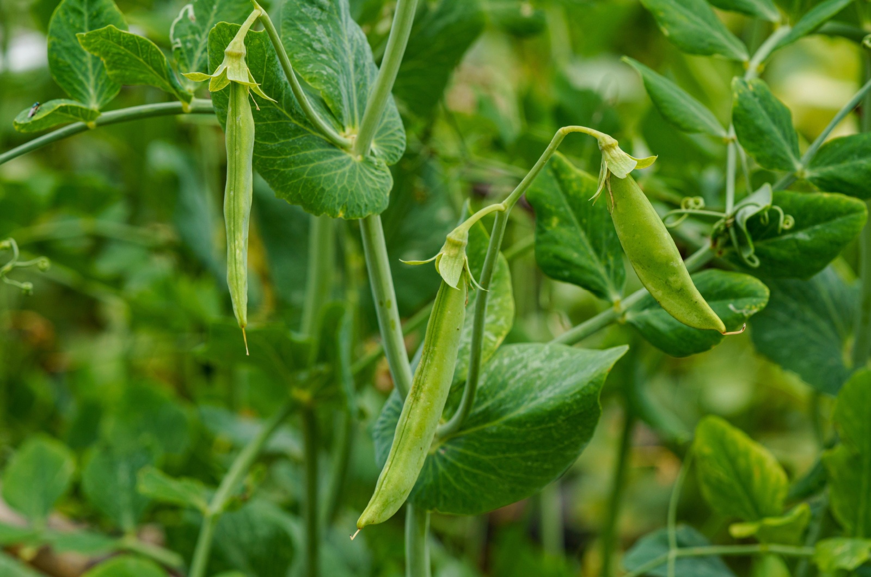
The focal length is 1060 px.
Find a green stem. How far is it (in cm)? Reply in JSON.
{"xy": [386, 301], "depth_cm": 31.6}
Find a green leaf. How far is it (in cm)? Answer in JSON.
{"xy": [510, 428], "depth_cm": 32.6}
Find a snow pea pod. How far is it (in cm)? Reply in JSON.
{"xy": [420, 405], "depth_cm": 27.9}
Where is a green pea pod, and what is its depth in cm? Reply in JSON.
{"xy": [239, 197], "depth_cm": 26.8}
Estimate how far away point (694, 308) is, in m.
0.278
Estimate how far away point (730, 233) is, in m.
0.350
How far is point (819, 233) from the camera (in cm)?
33.7
